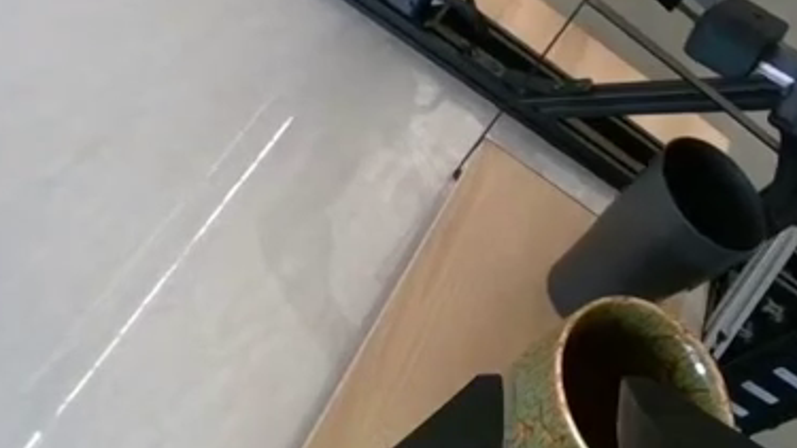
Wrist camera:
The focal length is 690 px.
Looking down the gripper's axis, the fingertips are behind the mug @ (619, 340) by two hundred twenty-three millimetres.
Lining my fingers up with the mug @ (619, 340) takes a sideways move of forty-nine millimetres to the right.
